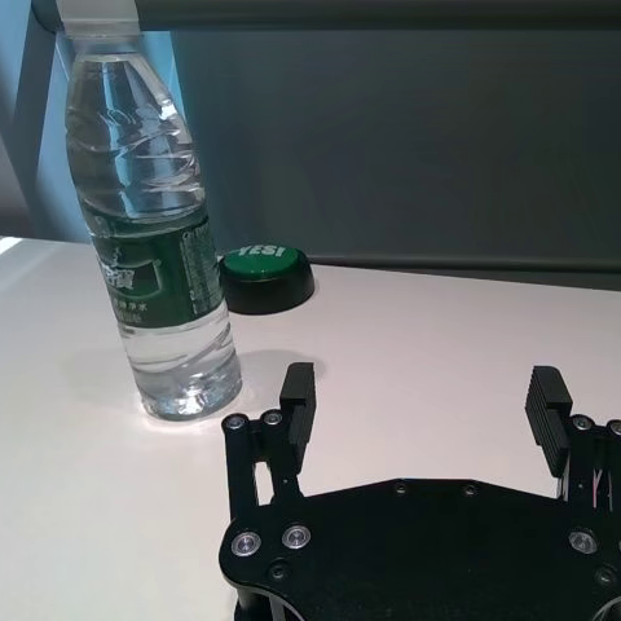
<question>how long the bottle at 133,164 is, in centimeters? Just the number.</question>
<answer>20.4</answer>
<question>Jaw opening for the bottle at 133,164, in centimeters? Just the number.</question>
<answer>5.6</answer>
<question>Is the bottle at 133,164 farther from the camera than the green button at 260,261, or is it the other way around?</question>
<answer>green button</answer>
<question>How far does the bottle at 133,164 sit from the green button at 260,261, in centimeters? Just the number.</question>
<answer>19.5</answer>
